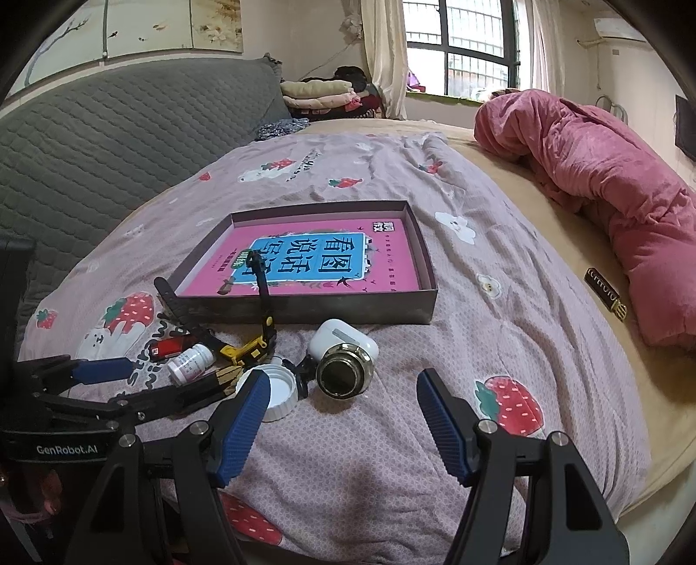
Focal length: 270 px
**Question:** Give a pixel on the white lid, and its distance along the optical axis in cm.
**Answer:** (279, 391), 20.7 centimetres

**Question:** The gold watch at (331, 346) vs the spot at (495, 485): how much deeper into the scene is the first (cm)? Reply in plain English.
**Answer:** This photo doesn't show any gold watch.

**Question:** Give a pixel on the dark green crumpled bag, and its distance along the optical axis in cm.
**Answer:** I can't tell, because I don't see any dark green crumpled bag.

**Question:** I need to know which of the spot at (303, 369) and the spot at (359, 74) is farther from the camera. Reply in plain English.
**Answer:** When the spot at (303, 369) and the spot at (359, 74) are compared by camera distance, the farther is the spot at (359, 74).

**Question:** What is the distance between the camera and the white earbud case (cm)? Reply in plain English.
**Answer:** The distance between the lens and the white earbud case is 22.5 centimetres.

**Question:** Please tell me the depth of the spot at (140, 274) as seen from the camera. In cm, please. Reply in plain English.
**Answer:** The z-distance from the camera to the spot at (140, 274) is 34.6 centimetres.

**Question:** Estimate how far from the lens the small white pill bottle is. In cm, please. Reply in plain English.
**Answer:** The distance between the lens and the small white pill bottle is 21.6 centimetres.

